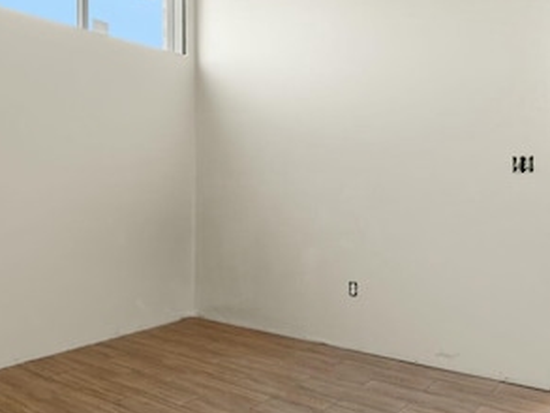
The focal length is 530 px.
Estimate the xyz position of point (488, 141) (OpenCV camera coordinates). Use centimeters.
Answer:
(129, -40, 330)

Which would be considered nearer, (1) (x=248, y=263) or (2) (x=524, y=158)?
(2) (x=524, y=158)

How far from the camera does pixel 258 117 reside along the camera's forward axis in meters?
4.37

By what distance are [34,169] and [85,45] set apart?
3.26 ft

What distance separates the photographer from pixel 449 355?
348 cm

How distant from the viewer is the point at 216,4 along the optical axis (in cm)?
459

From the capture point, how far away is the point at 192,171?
477 cm

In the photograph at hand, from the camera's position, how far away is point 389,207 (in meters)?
3.71

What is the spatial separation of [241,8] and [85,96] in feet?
4.99

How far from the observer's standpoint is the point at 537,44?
3124 mm

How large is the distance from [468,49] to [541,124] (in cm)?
65

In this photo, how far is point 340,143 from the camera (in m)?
3.93

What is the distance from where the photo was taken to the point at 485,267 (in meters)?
3.34

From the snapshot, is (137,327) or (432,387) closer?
(432,387)

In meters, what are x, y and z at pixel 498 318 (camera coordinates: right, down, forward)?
(1.33, 0.67, 3.29)

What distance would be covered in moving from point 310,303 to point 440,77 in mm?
1872

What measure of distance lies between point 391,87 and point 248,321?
2204 mm

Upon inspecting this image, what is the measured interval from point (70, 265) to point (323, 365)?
1907 millimetres

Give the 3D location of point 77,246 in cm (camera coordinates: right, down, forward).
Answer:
(-144, 29, 383)

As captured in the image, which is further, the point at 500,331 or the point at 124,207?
the point at 124,207

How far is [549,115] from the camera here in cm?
310
